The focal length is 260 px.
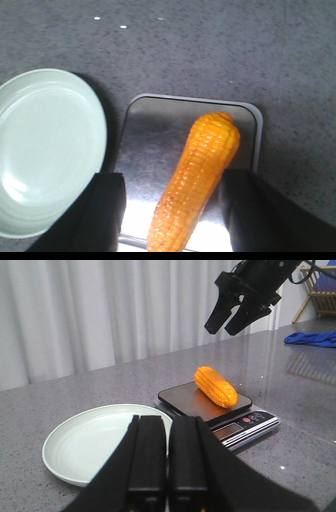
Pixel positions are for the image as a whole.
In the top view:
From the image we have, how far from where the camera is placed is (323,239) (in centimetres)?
6.7

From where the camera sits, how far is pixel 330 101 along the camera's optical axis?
28.0 cm

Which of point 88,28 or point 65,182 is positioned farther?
point 88,28

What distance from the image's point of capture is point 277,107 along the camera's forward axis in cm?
29.0

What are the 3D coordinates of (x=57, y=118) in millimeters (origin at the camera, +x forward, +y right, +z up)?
(339, -142, 3)

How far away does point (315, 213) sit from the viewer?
0.26m

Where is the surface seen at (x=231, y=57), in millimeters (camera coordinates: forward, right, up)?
(316, 80, 75)

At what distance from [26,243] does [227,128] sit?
0.924 ft

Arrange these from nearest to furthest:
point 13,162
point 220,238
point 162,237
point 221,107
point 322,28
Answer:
1. point 162,237
2. point 220,238
3. point 221,107
4. point 322,28
5. point 13,162

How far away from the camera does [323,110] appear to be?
28.0 cm

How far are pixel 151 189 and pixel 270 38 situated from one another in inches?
8.79

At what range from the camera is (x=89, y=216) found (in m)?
0.08

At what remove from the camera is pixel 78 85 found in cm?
33.9

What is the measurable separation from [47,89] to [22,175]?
0.12 meters

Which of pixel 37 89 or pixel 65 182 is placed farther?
pixel 37 89

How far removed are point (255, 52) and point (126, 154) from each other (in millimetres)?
193

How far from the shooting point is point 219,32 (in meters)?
0.33
